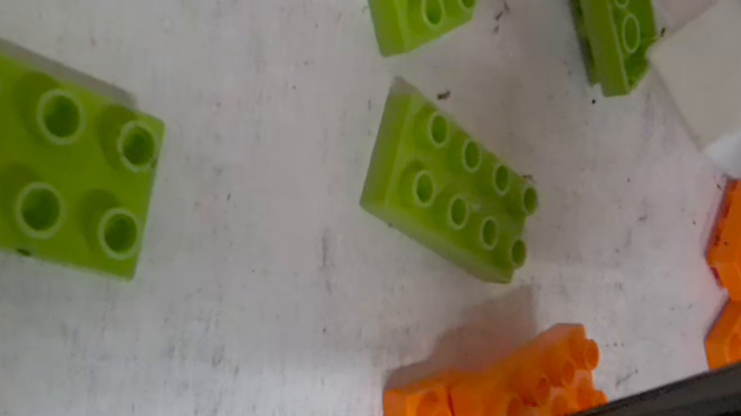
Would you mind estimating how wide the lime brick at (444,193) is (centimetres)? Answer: About 3.3 cm.
